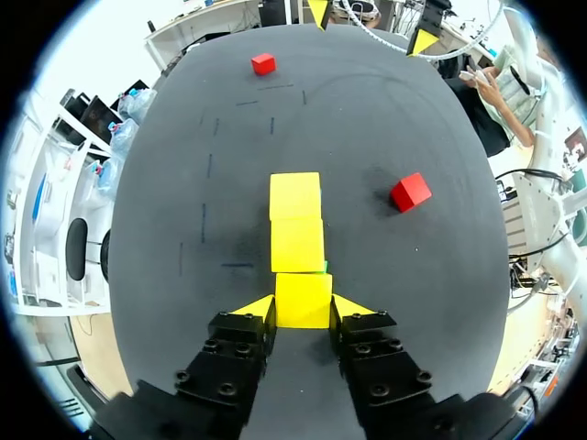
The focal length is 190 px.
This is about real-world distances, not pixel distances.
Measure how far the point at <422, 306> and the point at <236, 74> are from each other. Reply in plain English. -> I get 0.471 m.
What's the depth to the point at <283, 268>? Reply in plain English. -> It's about 0.099 m away.
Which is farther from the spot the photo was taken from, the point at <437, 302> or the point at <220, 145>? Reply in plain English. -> The point at <220, 145> is farther.
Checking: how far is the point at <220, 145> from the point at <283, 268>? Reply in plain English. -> Close to 0.210 m.
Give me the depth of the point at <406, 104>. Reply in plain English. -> Depth: 0.241 m.
